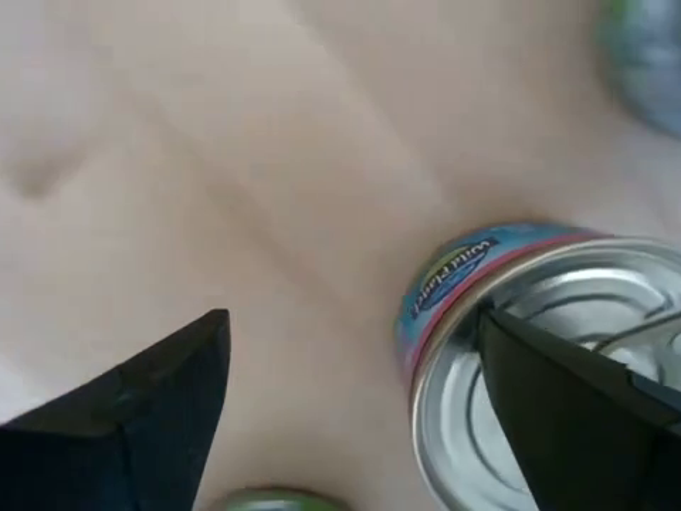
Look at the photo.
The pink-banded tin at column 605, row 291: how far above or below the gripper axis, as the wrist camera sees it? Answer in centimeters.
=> 1.1 cm up.
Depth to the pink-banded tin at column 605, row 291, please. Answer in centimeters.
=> That's 10.5 cm.
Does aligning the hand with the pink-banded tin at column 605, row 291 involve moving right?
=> yes
